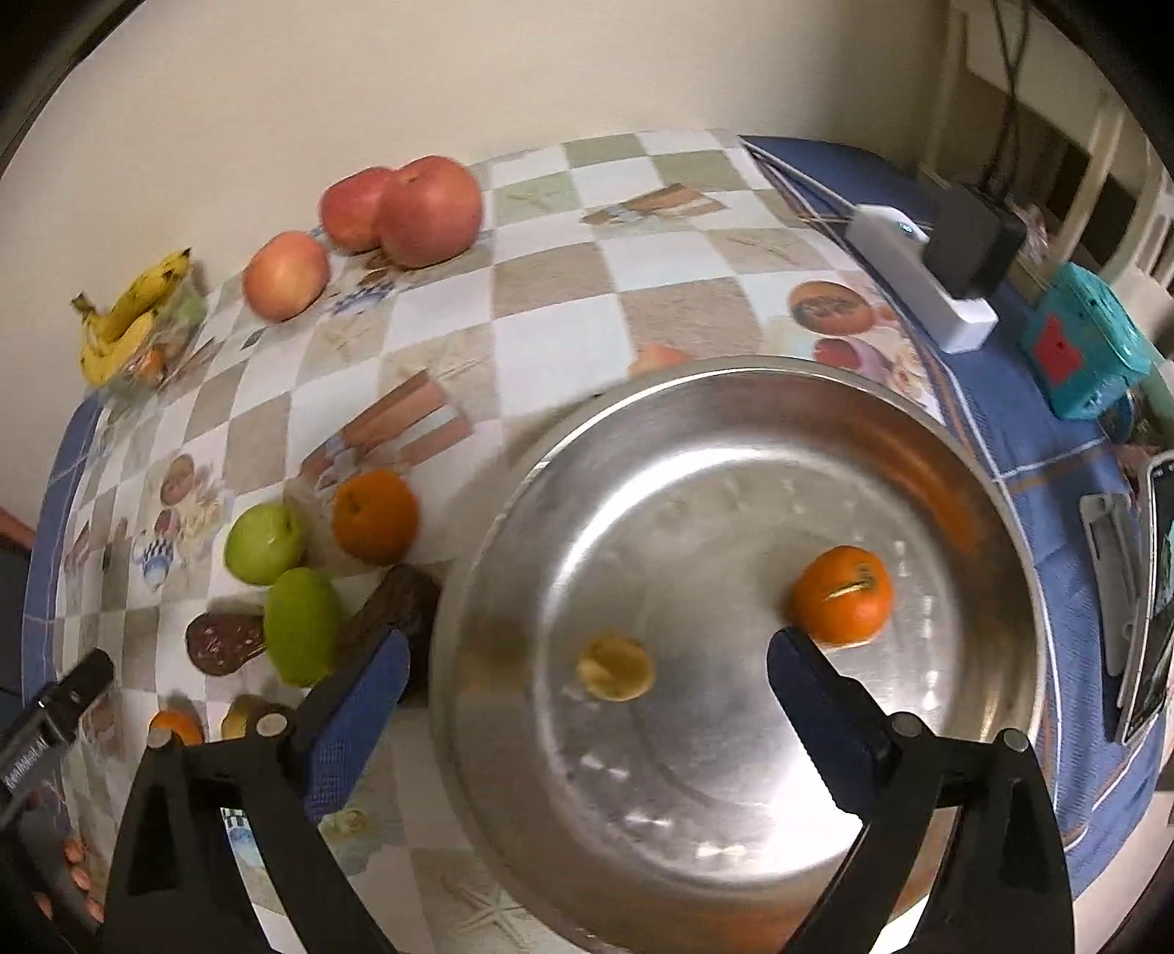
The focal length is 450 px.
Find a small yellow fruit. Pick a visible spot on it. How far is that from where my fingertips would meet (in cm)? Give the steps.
Where the fingertips would meet: at (588, 628), depth ~ 12.9 cm
Small yellow fruit: at (615, 667), depth ~ 13.9 cm
Ahead = object depth - fingertip depth = 13.9 - 12.9 = 1.0 cm
Right of the fingertips ~ 0.9 cm
Down from the fingertips ~ 1.6 cm
Total distance = sqrt(ahead**2 + right**2 + down**2) = sqrt(1.0**2 + 0.9**2 + 1.6**2) = 2.1 cm
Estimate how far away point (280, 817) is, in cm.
4.1
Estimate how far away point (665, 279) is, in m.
0.216
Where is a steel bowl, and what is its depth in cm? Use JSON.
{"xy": [734, 829], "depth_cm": 12.7}
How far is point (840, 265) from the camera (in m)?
0.208
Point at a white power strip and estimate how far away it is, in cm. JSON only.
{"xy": [924, 271], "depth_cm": 18.3}
